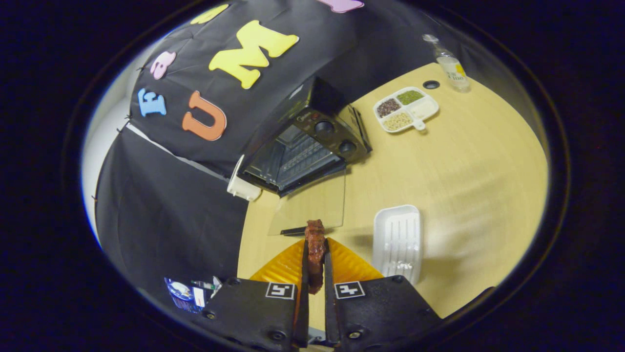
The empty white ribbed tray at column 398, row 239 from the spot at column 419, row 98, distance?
Roughly 16 inches.
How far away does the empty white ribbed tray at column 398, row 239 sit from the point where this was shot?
Roughly 8 inches.
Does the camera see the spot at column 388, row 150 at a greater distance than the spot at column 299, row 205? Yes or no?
No.
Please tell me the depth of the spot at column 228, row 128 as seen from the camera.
Roughly 28 inches.
